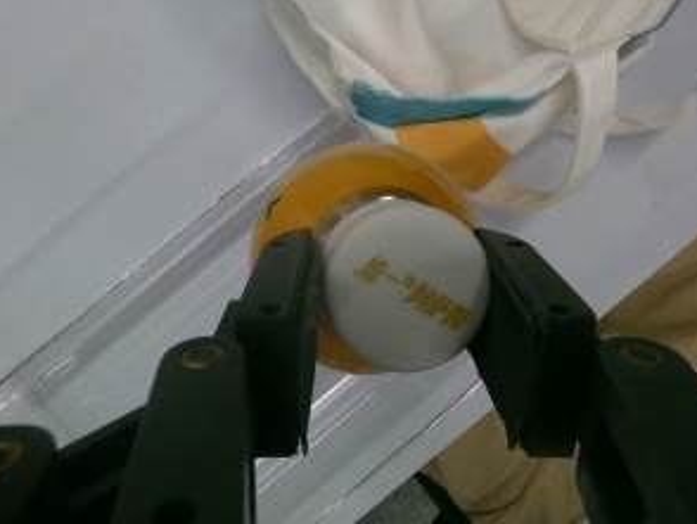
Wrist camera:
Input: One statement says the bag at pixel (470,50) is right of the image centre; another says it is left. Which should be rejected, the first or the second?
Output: The second
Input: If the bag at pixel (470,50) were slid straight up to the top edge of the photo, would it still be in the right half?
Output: Yes
